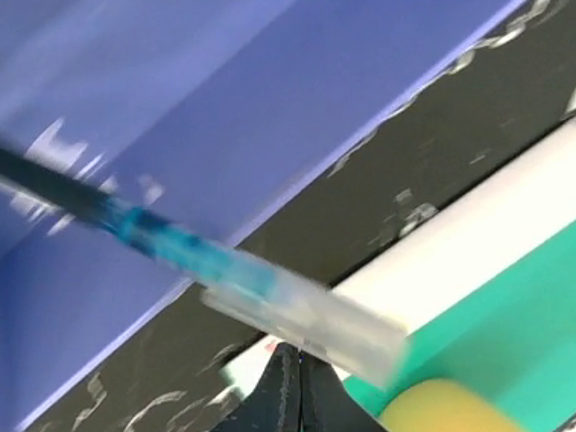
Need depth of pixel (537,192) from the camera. 26.4 centimetres
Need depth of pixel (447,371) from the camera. 31.3 centimetres
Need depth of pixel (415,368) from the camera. 29.9 centimetres
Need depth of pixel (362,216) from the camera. 24.5 centimetres
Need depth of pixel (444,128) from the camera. 24.1 centimetres
